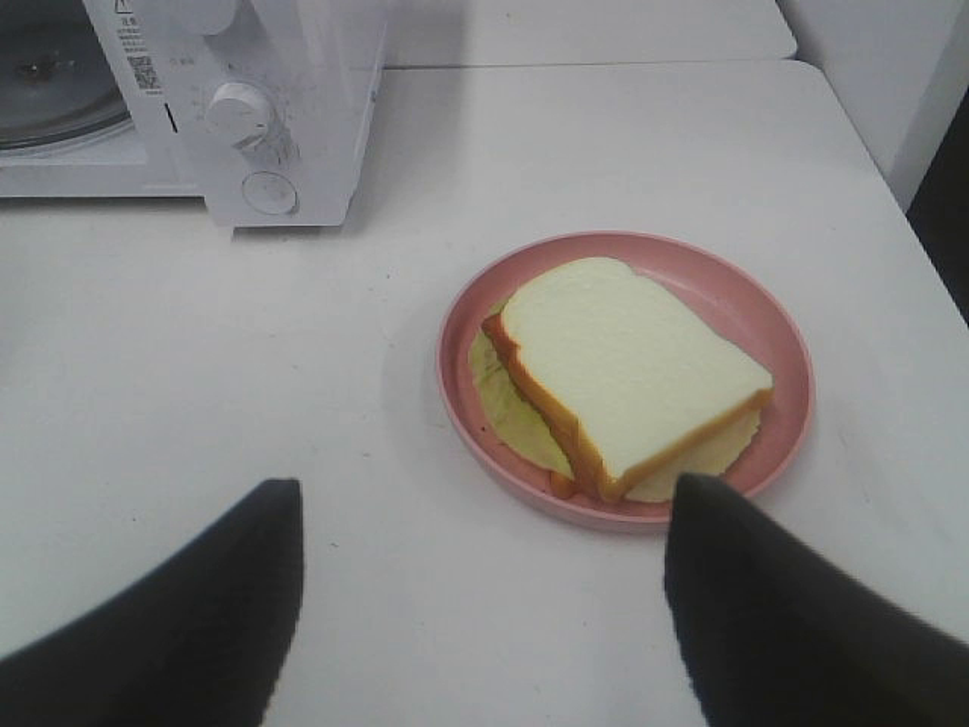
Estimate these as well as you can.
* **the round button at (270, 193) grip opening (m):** 0.036
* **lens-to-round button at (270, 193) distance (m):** 0.511
